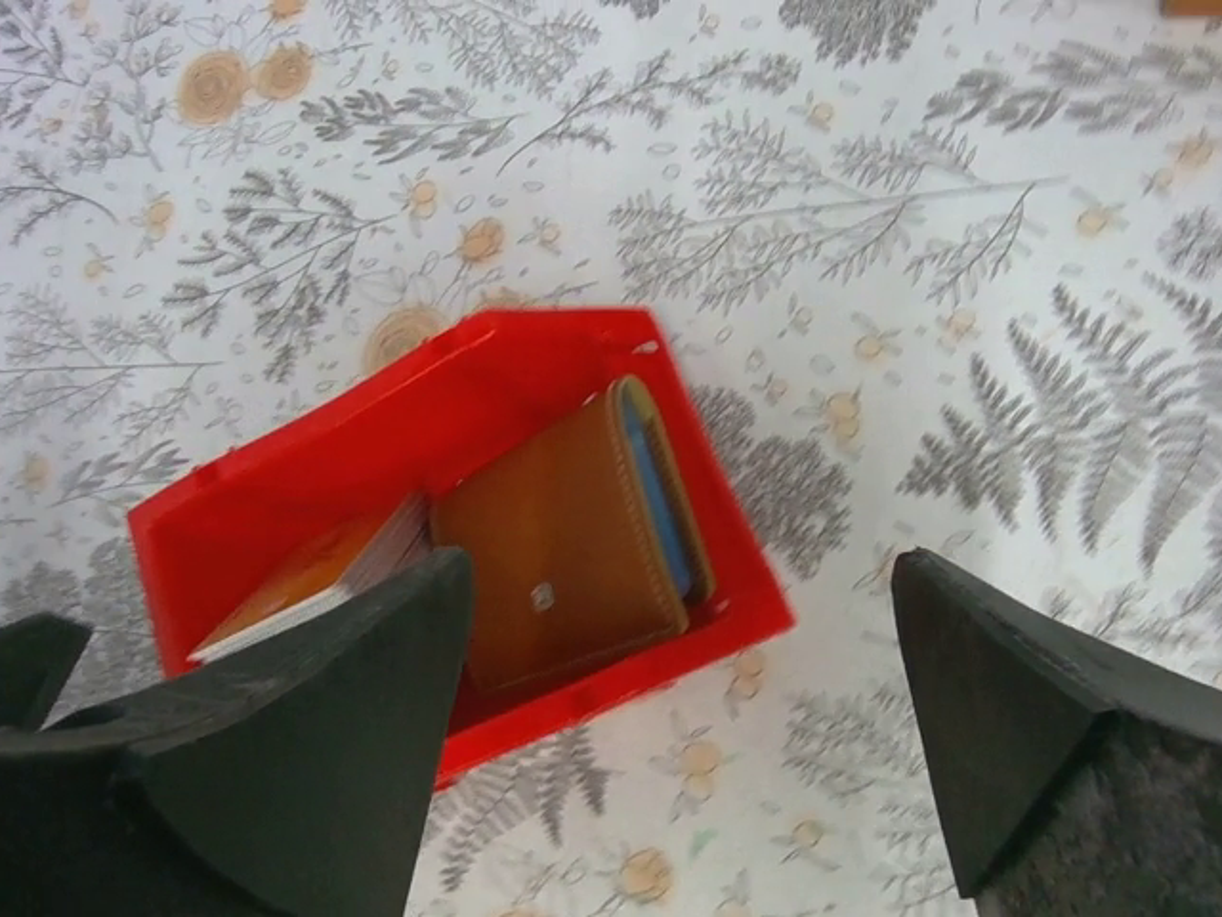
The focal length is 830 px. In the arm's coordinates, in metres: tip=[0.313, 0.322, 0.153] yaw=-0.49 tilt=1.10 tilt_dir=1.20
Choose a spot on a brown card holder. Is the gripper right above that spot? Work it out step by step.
Brown card holder: at (550, 516)
Going straight down, the gripper lands at: (767, 598)
Error right in the picture ≈ -0.066 m
Error up in the picture ≈ 0.026 m
Picture right, in the arm's axes = (cos(yaw), sin(yaw)) = (cos(-0.49), sin(-0.49)) = (0.882, -0.471)
Picture up, in the arm's axes = (-sin(yaw), cos(yaw)) = (0.471, 0.882)
Move = error right × picture right + error up × picture up = -0.066 × (0.882, -0.471) + 0.026 × (0.471, 0.882) = (-0.046, 0.054) m
Goal = tip + move = (0.313, 0.322) + (-0.046, 0.054) = (0.267, 0.376) m
Length of the move = √((-0.046)² + 0.054²) = 0.071 m
Lined up (within 0.02 m)? 0.071 ≥ 0.02, so no
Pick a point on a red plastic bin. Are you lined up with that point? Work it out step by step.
Red plastic bin: at (512, 367)
Going straight down, the gripper lands at: (767, 598)
Error right in the picture ≈ -0.075 m
Error up in the picture ≈ 0.072 m
Picture right, in the arm's axes = (cos(yaw), sin(yaw)) = (cos(-0.49), sin(-0.49)) = (0.882, -0.471)
Picture up, in the arm's axes = (-sin(yaw), cos(yaw)) = (0.471, 0.882)
Move = error right × picture right + error up × picture up = -0.075 × (0.882, -0.471) + 0.072 × (0.471, 0.882) = (-0.032, 0.099) m
Goal = tip + move = (0.313, 0.322) + (-0.032, 0.099) = (0.281, 0.421) m
Length of the move = √((-0.032)² + 0.099²) = 0.104 m
Lined up (within 0.02 m)? 0.104 ≥ 0.02, so no
